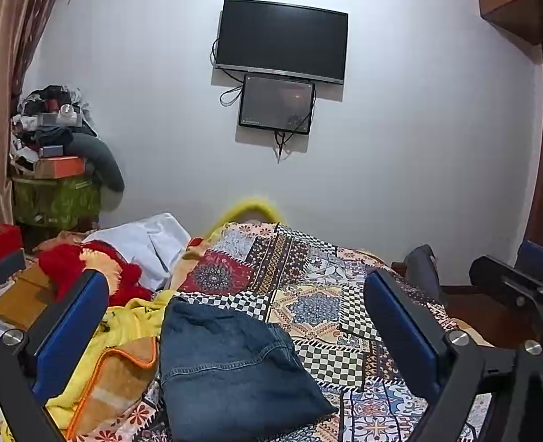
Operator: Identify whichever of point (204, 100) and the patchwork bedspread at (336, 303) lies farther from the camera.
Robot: point (204, 100)
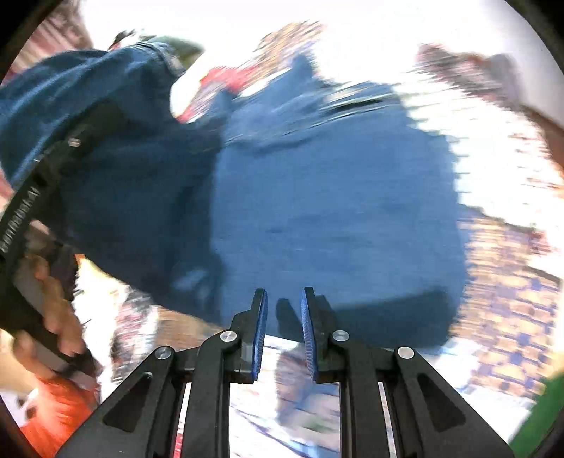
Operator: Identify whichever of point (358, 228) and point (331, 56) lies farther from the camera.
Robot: point (331, 56)
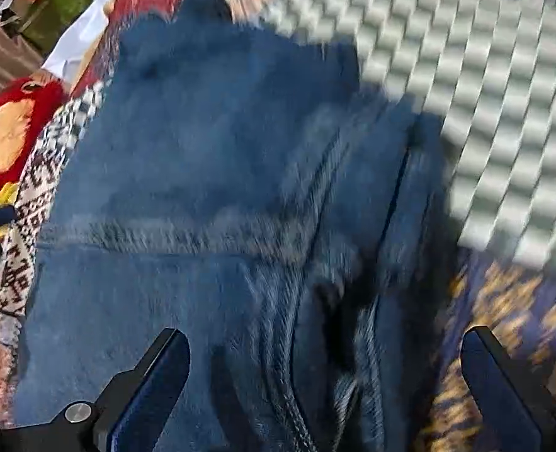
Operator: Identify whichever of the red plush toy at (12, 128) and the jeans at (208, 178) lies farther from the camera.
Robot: the red plush toy
